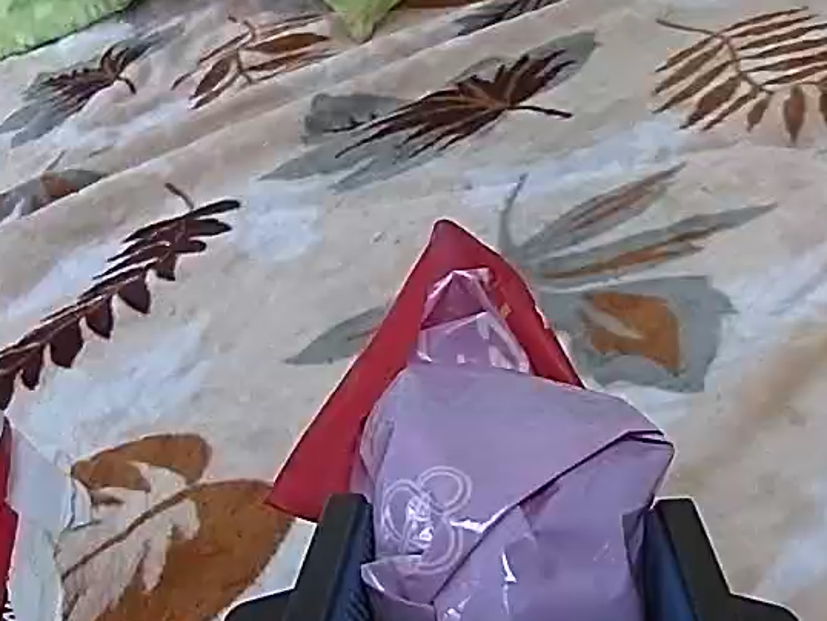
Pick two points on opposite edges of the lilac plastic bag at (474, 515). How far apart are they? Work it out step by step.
Actual span ≈ 3.3 cm
Edge pixels: (372, 504), (640, 534)
Span in pixels = √((640 − 372)² + (534 − 504)²) = 270 px
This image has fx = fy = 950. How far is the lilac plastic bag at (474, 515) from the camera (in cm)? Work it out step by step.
Distance = focal length × actual span / span in pixels = 950 × 3.3 / 270 = 11.6 cm
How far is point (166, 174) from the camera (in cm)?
48.4
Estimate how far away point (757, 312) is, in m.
0.306
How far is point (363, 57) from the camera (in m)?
0.566
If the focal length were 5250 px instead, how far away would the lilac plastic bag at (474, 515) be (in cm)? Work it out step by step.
Distance = focal length × actual span / span in pixels = 5250 × 3.3 / 270 = 64.2 cm
